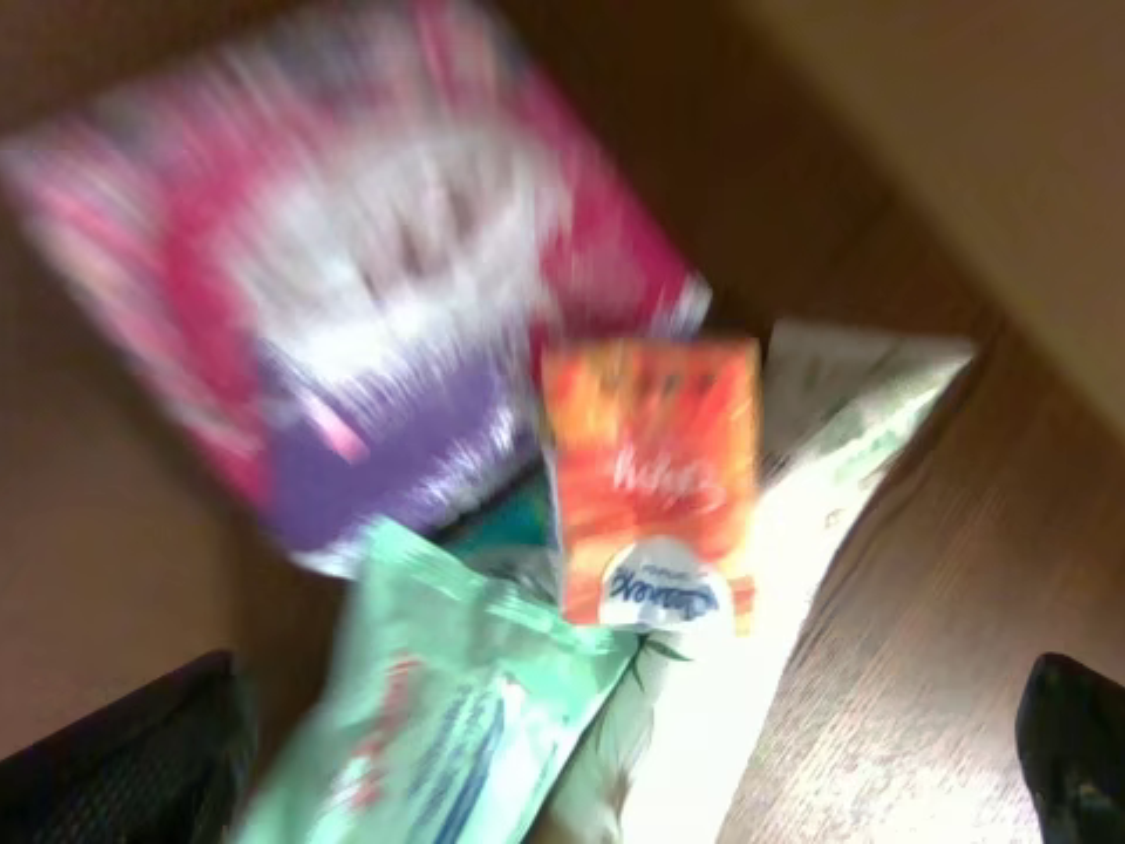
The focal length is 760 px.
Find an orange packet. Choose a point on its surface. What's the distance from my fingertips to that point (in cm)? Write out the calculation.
Where the fingertips would meet: pixel (624, 698), depth ≈ 9.5 cm
Orange packet: pixel (650, 402), depth ≈ 17.3 cm
Forward = object depth - fingertip depth = 17.3 - 9.5 = 7.8 cm
Right of the fingertips ≈ 0.6 cm
Down from the fingertips ≈ -3.9 cm
Distance = sqrt(forward^2 + right^2 + down^2) = sqrt(7.8^2 + 0.6^2 + (-3.9)^2) = 8.7 cm
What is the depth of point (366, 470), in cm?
17.1
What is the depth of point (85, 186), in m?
0.16
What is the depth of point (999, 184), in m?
0.30
